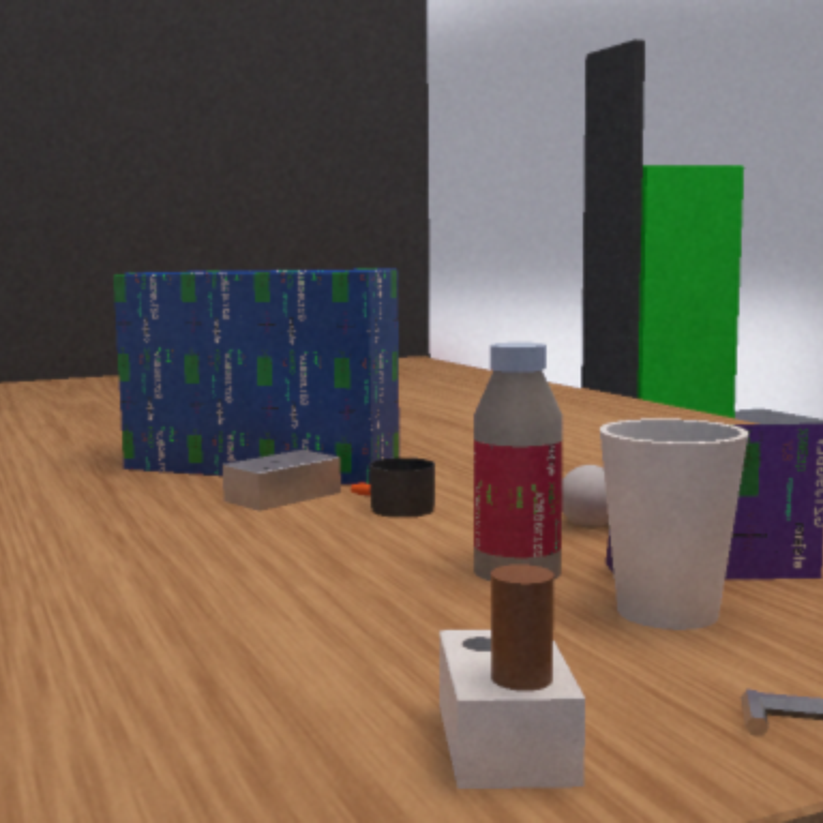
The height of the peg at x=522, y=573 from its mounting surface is 4 centimeters.
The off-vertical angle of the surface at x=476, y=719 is 0°.
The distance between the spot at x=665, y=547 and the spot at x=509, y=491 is 10 centimeters.
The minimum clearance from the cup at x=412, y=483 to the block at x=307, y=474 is 5 centimeters.
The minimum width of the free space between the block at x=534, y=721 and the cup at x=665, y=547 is 10 centimeters.
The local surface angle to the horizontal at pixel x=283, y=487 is 90°.
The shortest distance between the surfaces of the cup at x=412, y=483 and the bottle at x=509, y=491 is 11 centimeters.
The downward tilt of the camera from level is 9°.
